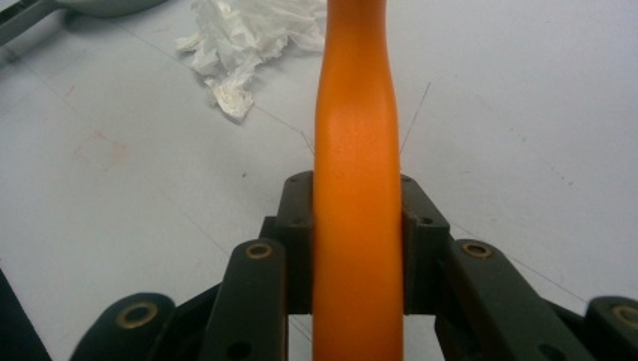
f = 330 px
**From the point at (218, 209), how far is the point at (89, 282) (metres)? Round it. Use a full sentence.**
The point at (89, 282) lies at a distance from the point at (218, 209) of about 0.09 m.

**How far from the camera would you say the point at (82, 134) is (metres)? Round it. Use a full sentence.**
Looking through the camera, the point at (82, 134) is about 0.27 m away.

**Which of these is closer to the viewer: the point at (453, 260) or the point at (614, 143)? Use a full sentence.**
When the point at (453, 260) and the point at (614, 143) are compared by distance to the camera, the closer is the point at (453, 260).

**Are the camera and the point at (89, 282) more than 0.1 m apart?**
yes

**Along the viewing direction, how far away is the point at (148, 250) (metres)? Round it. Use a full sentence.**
The point at (148, 250) lies at roughly 0.21 m from the camera.

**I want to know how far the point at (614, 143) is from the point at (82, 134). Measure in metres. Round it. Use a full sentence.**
The direct distance between the point at (614, 143) and the point at (82, 134) works out to 0.37 m.

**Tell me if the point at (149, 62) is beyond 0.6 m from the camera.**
no

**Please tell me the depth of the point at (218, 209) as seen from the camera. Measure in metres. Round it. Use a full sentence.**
Judging by eye, the point at (218, 209) is 0.21 m from the camera.

